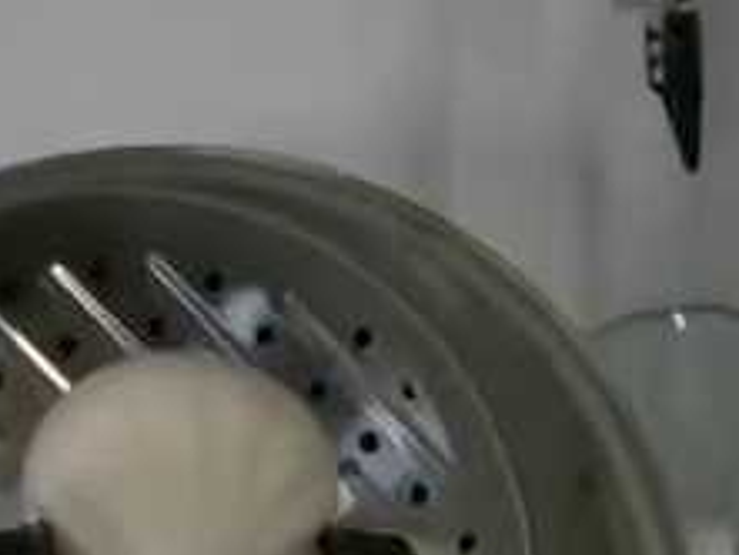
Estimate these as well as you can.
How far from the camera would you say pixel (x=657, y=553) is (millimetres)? approximately 320 mm
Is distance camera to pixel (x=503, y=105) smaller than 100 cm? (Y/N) Y
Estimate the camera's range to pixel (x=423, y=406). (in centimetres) approximately 37 cm
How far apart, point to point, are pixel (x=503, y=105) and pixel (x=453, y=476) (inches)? approximately 9 in
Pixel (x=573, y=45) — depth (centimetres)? approximately 57 cm
